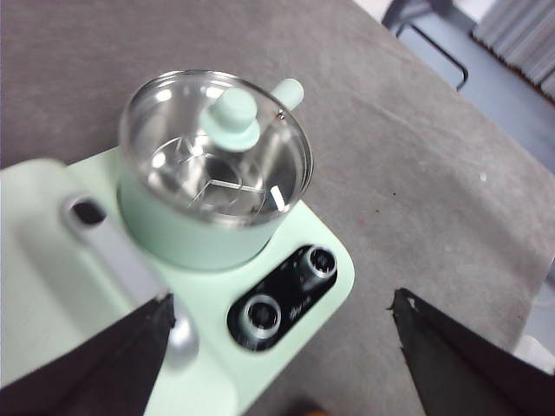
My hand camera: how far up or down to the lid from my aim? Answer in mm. Up by 13 millimeters.
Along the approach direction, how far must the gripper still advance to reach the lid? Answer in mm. Roughly 196 millimeters.
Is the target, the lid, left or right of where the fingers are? Left.
